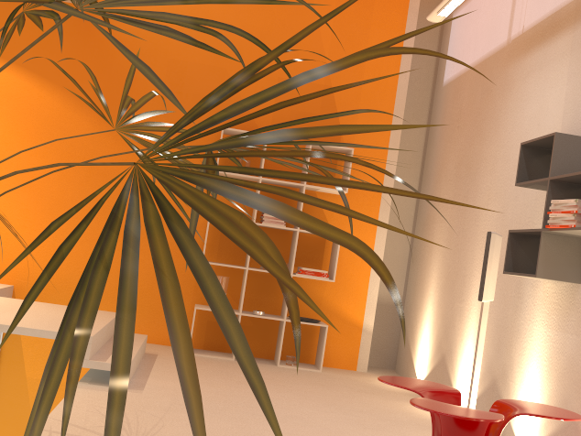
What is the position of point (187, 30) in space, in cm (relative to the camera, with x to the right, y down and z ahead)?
(-95, -172, 749)

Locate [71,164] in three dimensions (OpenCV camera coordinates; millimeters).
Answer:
(-410, -100, 1528)

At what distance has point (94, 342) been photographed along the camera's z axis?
17.2 feet

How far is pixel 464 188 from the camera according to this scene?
6623 mm

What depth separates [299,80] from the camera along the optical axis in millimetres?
1360

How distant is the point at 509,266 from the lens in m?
4.80

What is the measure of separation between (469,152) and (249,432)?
327cm

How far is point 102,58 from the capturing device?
7.41 meters

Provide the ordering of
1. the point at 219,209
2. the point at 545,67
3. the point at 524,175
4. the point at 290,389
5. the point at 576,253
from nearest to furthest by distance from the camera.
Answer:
the point at 219,209, the point at 576,253, the point at 524,175, the point at 545,67, the point at 290,389

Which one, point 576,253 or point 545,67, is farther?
point 545,67

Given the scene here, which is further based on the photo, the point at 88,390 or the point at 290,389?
the point at 290,389

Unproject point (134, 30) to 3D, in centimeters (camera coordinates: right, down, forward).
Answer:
(-143, -171, 744)

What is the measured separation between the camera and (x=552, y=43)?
5249 mm

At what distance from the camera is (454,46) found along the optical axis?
24.8 ft

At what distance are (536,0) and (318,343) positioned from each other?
353 cm

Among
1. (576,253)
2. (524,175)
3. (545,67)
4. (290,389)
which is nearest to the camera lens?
(576,253)

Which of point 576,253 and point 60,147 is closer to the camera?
point 576,253

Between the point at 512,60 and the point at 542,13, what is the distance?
20.2 inches

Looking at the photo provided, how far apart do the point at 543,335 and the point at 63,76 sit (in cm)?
483

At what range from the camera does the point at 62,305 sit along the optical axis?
666 cm

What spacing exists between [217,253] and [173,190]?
6.19 metres

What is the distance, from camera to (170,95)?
2.10 m

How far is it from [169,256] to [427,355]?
6.00 meters
